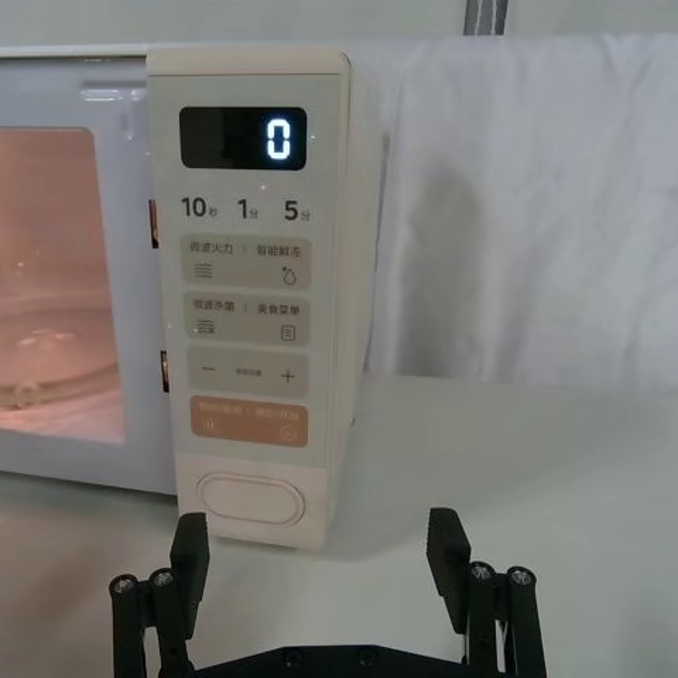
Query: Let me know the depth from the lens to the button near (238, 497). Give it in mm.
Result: 292
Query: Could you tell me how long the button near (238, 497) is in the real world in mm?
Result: 57
